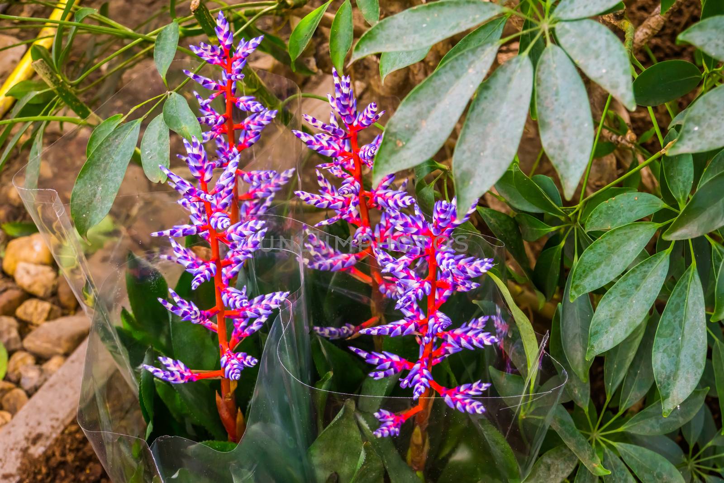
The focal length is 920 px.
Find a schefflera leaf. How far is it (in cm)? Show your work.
Position in the image: (493, 130)
Edge pixels: (461, 205), (522, 55)
Size in pixels = sqrt((522 - 461)**2 + (205 - 55)**2) = 162 px
True size ~ 11.4 cm
Depth = focal length * true size / size in pixels = 920 * 11.4 / 162 = 64.7 cm
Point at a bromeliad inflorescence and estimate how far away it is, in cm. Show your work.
Position in the image: (222, 224)
Edge pixels: (222, 15), (231, 438)
Size in pixels = sqrt((231 - 222)**2 + (438 - 15)**2) = 423 px
True size ~ 40.6 cm
Depth = focal length * true size / size in pixels = 920 * 40.6 / 423 = 88.3 cm
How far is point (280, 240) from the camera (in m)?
1.008
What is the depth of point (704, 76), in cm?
91.2
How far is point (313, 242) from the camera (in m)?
0.955
